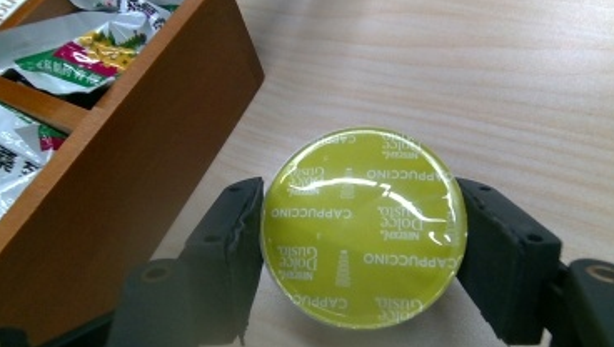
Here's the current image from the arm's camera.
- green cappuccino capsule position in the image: (364, 227)
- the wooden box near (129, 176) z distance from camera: 12 centimeters
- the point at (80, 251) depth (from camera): 11 centimeters
